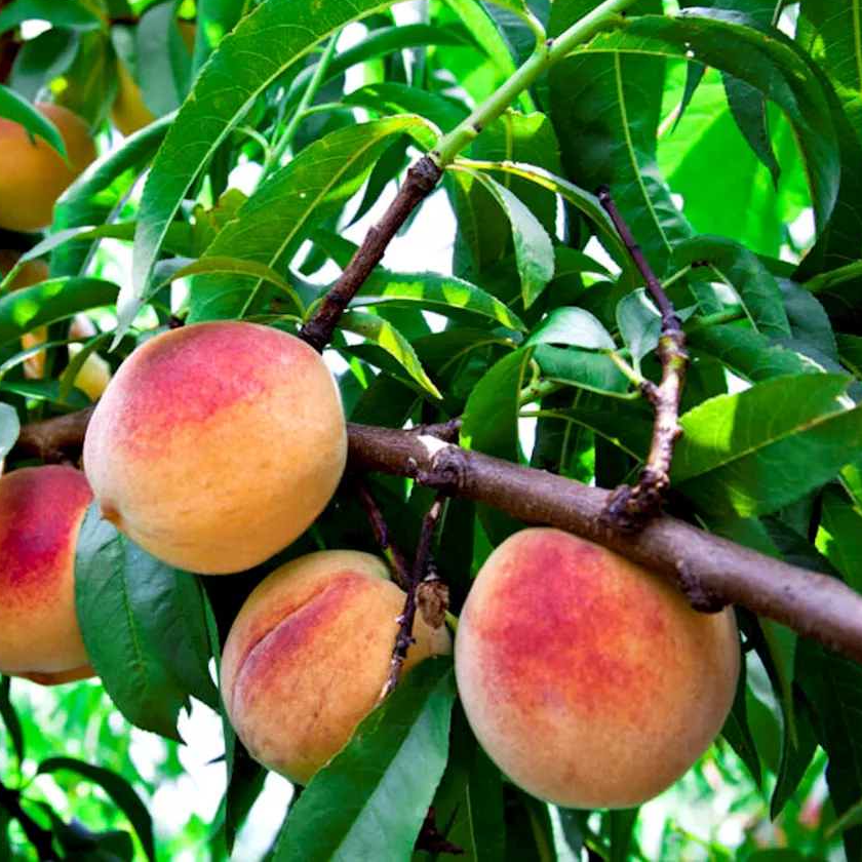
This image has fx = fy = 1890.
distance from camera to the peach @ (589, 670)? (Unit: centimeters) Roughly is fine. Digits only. 45
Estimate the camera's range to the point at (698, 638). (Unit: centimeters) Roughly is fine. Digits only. 45
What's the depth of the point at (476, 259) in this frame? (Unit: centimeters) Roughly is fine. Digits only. 60
